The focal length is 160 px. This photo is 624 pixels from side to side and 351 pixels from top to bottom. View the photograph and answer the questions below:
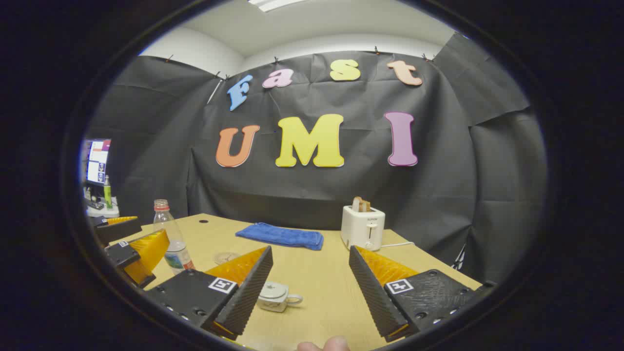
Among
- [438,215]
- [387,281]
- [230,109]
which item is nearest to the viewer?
[387,281]

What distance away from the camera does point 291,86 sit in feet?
2.72

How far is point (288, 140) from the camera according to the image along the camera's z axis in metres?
0.80

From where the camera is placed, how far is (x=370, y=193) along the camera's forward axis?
69.0cm

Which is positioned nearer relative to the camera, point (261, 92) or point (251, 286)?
point (251, 286)

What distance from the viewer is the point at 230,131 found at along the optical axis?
0.89m

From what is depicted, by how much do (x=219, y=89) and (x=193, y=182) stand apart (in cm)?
97.0

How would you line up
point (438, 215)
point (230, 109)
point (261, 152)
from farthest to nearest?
point (230, 109) → point (261, 152) → point (438, 215)

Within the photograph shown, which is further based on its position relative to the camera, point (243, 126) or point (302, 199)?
point (243, 126)

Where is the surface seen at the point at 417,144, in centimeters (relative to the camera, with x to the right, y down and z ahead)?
(49.2, -19.1, 60.2)

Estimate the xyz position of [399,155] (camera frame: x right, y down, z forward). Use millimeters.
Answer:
(392, -125, 625)

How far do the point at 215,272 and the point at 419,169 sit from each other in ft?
2.59

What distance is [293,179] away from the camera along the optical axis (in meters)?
0.78

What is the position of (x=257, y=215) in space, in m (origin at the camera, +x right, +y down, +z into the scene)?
(-0.314, 0.225, 0.810)

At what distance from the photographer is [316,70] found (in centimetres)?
79.8

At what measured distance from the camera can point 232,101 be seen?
95.0cm

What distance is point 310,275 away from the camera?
0.34 metres

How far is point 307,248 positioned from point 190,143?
1.17m

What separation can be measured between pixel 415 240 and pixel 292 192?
701 millimetres

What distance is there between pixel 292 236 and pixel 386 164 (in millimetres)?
554

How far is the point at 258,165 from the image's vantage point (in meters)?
0.82

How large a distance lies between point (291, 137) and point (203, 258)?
0.74 metres

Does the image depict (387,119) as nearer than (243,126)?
Yes
